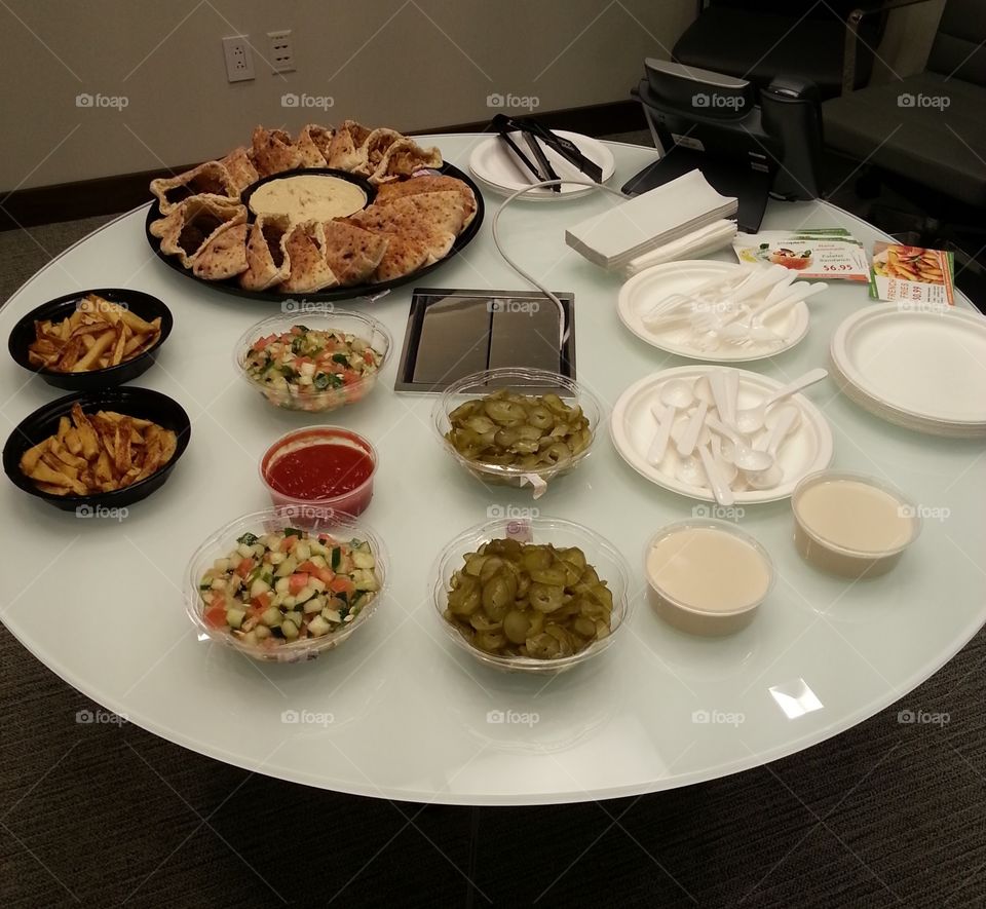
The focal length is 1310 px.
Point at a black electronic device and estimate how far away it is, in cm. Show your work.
Pixel: (730, 135)
Edge pixels: (632, 93), (817, 161)
Span in pixels = √((817 - 632)² + (161 - 93)²) = 197 px
True span ≈ 25.3 cm
Depth = focal length × true span / span in pixels = 1310 × 25.3 / 197 = 168.2 cm
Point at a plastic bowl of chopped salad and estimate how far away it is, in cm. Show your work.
Pixel: (285, 584)
Edge pixels: (186, 599), (385, 568)
Span in pixels = √((385 - 186)² + (599 - 568)²) = 201 px
True span ≈ 18.0 cm
Depth = focal length × true span / span in pixels = 1310 × 18.0 / 201 = 117.3 cm
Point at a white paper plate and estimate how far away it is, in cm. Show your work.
Pixel: (752, 392)
Edge pixels: (610, 421), (830, 448)
Span in pixels = √((830 - 610)² + (448 - 421)²) = 222 px
True span ≈ 22.9 cm
Depth = focal length × true span / span in pixels = 1310 × 22.9 / 222 = 135.1 cm
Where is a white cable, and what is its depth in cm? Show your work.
Pixel: (521, 270)
Edge pixels: (554, 180), (560, 346)
Span in pixels = √((560 - 554)² + (346 - 180)²) = 166 px
True span ≈ 20.1 cm
Depth = focal length × true span / span in pixels = 1310 × 20.1 / 166 = 158.6 cm
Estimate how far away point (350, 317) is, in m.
1.54
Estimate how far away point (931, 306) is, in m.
1.52
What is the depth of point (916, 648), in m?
1.19
